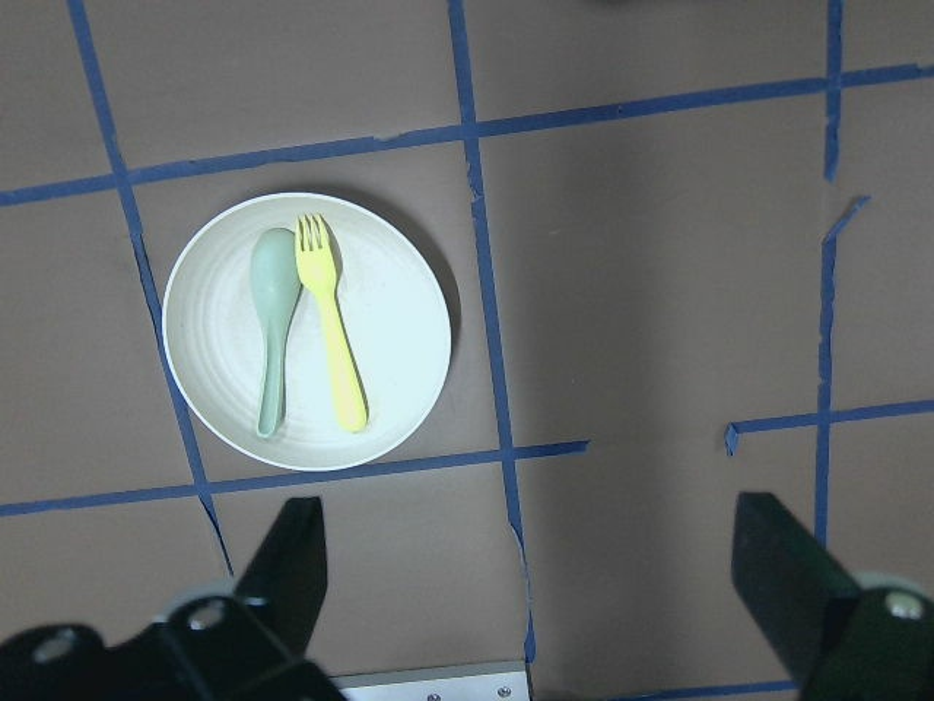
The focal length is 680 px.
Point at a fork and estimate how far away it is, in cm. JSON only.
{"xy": [313, 240], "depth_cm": 45.9}
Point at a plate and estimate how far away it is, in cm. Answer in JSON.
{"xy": [390, 300], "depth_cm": 48.1}
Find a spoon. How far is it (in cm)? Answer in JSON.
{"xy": [273, 276], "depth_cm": 46.0}
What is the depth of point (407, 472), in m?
0.52
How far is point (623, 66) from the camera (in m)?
0.44
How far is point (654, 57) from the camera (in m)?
0.44
